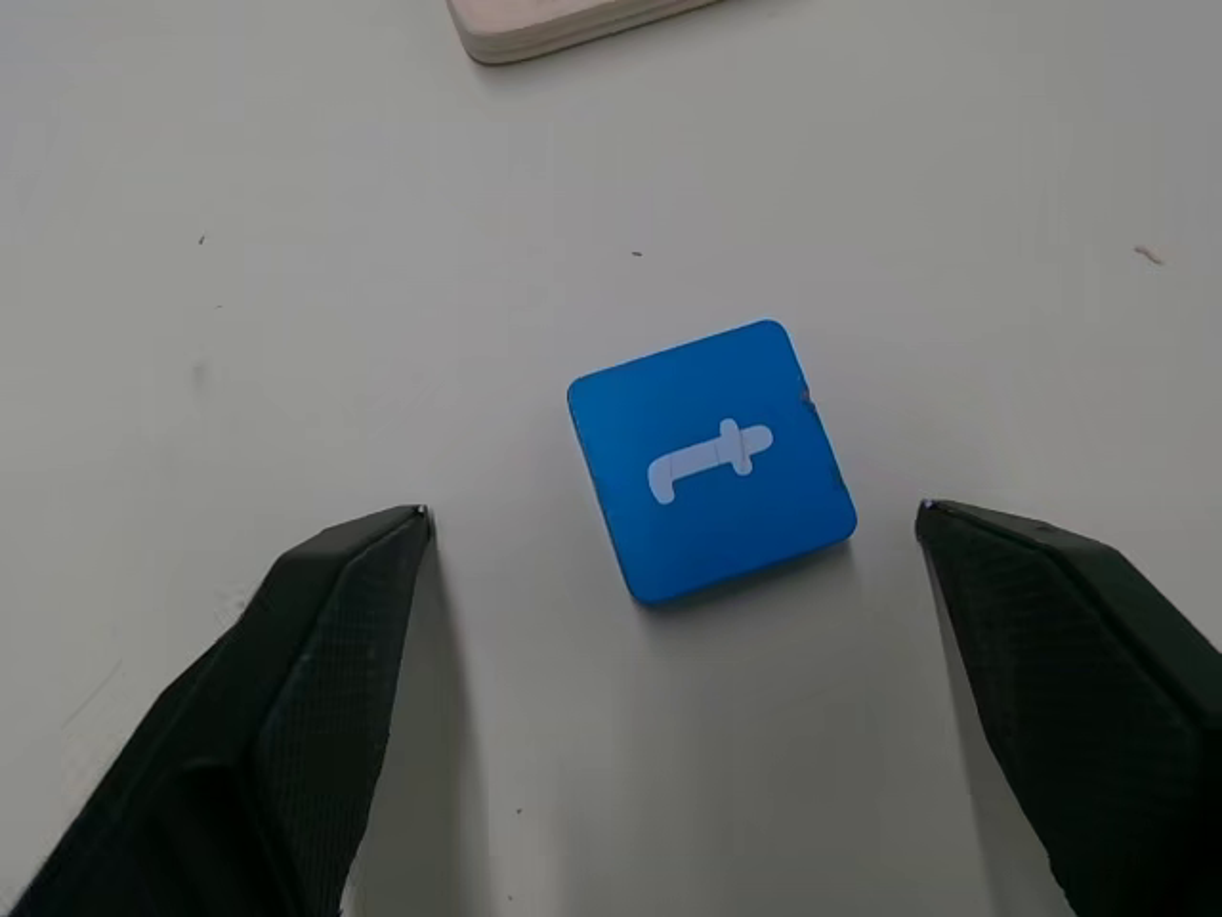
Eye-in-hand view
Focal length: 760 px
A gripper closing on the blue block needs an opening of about three centimetres.
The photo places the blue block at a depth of ten centimetres.
